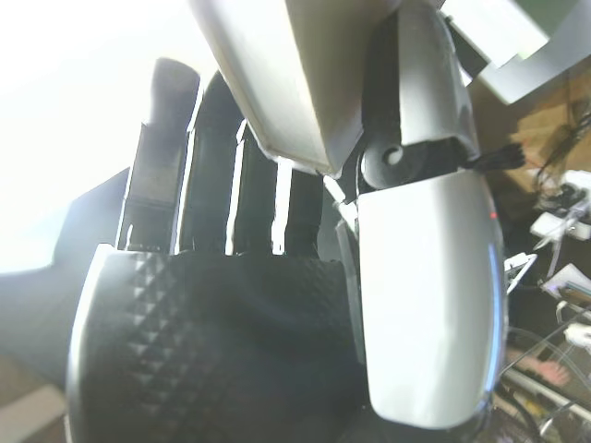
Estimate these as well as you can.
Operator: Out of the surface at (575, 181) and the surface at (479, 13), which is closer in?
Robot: the surface at (479, 13)
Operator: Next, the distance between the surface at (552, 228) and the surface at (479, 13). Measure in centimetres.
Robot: 72.6cm
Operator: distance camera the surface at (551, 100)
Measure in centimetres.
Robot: 94.4cm
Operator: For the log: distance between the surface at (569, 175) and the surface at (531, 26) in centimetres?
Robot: 59.7cm
